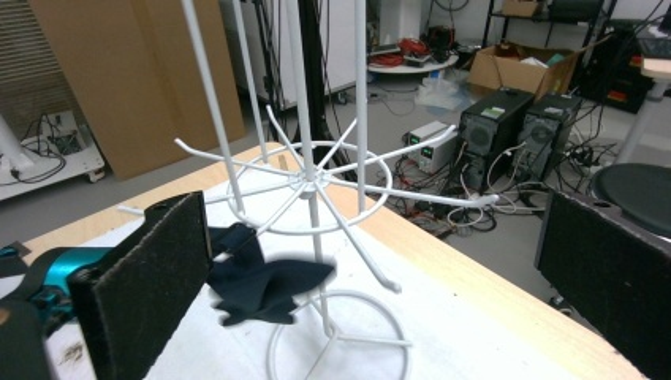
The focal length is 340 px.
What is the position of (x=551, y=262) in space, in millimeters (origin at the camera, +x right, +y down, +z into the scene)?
(55, 18, 86)

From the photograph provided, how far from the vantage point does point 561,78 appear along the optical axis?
212.7cm

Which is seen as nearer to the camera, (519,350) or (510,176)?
(519,350)

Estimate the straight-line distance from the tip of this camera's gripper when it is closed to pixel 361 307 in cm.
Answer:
28.1

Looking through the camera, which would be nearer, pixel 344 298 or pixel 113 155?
pixel 344 298

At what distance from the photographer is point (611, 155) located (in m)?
1.698

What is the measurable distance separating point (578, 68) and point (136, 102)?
8.546ft

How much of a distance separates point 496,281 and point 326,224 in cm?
22.5

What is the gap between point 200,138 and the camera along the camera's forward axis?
2.017 m

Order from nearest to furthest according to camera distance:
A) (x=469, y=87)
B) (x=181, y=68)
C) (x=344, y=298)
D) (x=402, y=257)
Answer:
(x=344, y=298) → (x=402, y=257) → (x=181, y=68) → (x=469, y=87)

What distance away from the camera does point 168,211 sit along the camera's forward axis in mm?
76

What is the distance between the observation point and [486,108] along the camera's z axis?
4.688 feet

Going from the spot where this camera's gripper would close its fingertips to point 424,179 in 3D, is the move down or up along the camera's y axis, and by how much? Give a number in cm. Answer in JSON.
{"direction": "up", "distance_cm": 5.9}

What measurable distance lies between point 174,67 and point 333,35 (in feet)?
3.468

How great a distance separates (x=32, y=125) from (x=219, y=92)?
1.129 m

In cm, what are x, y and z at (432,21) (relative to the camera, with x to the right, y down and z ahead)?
(87.8, -151.9, 307.4)

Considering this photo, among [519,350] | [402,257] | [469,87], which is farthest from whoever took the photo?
[469,87]

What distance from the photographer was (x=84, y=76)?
61.06 inches

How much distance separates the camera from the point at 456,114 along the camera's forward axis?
2.218 m

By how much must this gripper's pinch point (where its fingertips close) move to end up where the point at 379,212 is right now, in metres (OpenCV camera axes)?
(0.057, 0.026, 0.408)

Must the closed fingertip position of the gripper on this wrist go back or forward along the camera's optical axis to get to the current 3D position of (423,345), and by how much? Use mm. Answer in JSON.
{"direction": "forward", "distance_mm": 217}

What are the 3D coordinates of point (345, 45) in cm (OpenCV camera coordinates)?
(7.4, -101.6, 240.0)

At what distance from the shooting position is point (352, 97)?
255.4 cm

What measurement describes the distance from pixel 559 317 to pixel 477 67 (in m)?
2.318

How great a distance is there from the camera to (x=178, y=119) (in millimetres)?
1891

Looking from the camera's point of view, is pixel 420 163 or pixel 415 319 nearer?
pixel 415 319

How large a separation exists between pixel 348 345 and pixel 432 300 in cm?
10.4
